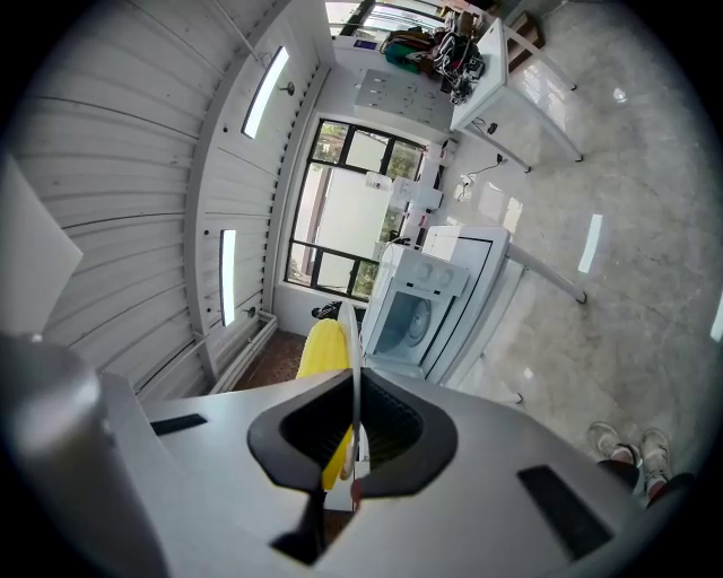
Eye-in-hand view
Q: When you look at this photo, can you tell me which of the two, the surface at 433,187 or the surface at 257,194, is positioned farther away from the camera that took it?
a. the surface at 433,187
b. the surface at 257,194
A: a.
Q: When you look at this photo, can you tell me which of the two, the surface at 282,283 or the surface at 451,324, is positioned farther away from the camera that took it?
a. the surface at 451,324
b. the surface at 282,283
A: b.
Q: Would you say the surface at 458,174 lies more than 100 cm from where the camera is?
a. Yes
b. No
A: a.
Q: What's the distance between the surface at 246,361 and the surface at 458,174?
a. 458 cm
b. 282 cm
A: a.
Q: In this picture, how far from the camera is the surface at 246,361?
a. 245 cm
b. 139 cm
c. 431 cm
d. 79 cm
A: a.
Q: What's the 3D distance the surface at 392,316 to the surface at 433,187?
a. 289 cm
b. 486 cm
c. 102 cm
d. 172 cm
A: a.
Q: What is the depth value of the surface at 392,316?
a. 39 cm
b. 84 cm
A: b.
